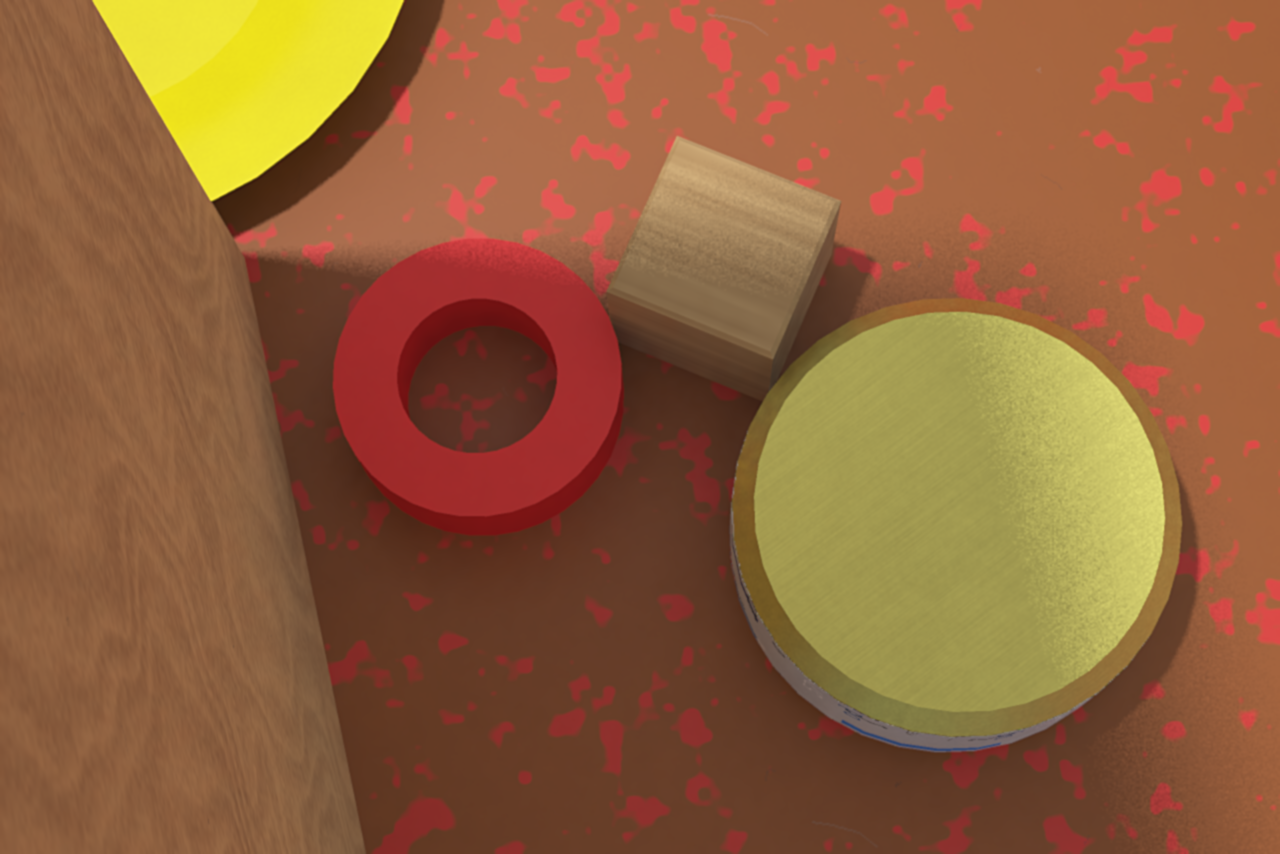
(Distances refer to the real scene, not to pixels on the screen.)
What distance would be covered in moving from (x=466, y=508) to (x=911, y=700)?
0.095 metres

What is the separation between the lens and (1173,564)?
0.431 meters

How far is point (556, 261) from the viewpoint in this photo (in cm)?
46.1

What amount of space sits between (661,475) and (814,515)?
1.90 inches

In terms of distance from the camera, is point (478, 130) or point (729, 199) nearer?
point (729, 199)

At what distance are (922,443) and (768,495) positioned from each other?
0.031 m

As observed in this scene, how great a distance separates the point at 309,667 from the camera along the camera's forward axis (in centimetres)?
43.3

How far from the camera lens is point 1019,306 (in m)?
0.477

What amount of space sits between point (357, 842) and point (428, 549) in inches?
2.41

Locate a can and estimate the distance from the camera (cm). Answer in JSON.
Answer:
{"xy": [953, 524], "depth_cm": 43.0}

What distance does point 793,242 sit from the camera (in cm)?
44.5

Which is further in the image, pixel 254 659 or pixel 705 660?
pixel 705 660

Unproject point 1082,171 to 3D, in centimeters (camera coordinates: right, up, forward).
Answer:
(9.3, 5.4, 48.4)

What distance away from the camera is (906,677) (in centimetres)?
42.3

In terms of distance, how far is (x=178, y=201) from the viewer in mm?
404

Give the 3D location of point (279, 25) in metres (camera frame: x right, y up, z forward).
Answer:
(-0.076, 0.085, 0.487)

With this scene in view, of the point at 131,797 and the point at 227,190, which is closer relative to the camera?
the point at 131,797

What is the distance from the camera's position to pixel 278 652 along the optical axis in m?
0.396
